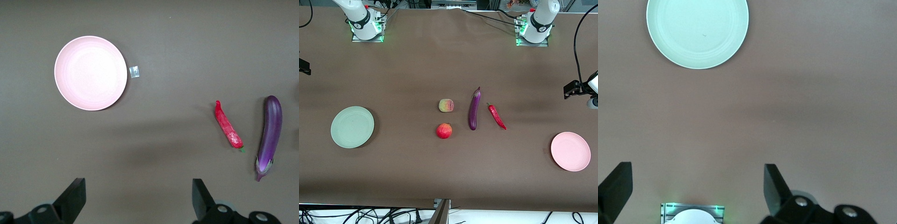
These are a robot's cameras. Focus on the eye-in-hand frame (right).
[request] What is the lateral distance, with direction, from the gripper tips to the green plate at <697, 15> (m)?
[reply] Roughly 0.026 meters left.
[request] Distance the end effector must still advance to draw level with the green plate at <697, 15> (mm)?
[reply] Estimated 373 millimeters.
